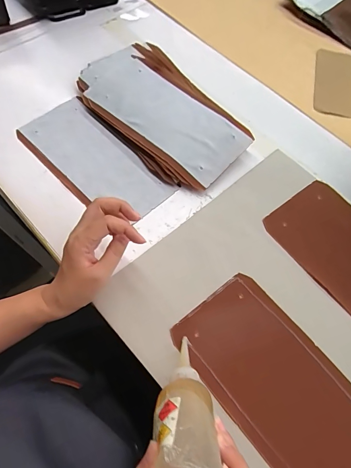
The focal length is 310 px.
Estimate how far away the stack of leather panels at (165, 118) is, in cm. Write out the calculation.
Endpoints: (93, 61), (224, 170)
True size: about 27.6 cm
Size in pixels = sqrt((224 - 93)^2 + (170 - 61)^2) = 170 px
Depth = focal length * true size / size in pixels = 310 * 27.6 / 170 = 50.3 cm
